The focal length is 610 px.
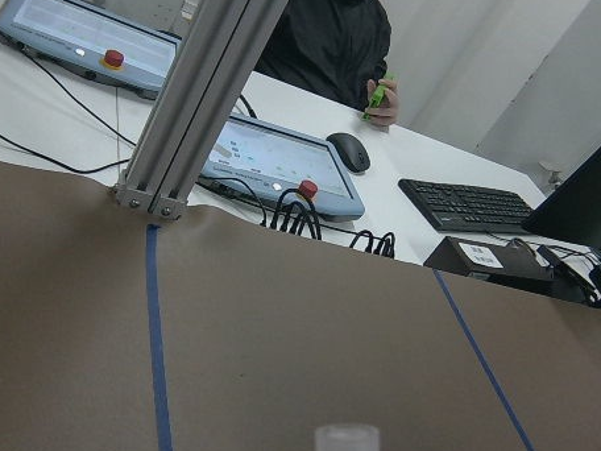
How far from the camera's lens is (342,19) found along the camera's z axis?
1596mm

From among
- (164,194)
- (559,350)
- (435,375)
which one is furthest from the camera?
(559,350)

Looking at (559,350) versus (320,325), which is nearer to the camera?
(320,325)

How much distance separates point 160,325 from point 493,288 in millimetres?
527

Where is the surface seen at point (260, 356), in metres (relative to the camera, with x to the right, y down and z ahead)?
(-0.036, 0.117, 0.547)

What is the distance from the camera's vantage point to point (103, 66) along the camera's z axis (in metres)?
0.962

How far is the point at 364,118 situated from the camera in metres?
1.434

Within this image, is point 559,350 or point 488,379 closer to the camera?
point 488,379

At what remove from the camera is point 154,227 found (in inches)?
23.82

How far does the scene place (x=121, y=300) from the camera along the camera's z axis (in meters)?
0.519

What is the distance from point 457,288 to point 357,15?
41.07 inches

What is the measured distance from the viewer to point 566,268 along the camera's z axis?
3.913ft

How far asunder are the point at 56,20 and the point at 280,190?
1.540ft

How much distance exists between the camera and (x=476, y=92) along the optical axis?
2.413 meters

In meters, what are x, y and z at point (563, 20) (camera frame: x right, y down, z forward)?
(0.932, -0.727, 2.148)

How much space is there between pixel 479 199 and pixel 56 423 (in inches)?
43.81

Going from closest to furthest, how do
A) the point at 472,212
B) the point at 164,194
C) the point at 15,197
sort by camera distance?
1. the point at 15,197
2. the point at 164,194
3. the point at 472,212

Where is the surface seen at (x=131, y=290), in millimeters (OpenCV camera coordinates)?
(-147, 56, 532)

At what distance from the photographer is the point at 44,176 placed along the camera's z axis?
584 millimetres

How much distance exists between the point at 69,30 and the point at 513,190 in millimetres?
1112

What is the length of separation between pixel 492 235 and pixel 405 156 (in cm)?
26.3

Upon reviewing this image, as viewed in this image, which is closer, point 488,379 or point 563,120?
point 488,379

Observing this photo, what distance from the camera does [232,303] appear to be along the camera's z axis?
1.906 feet
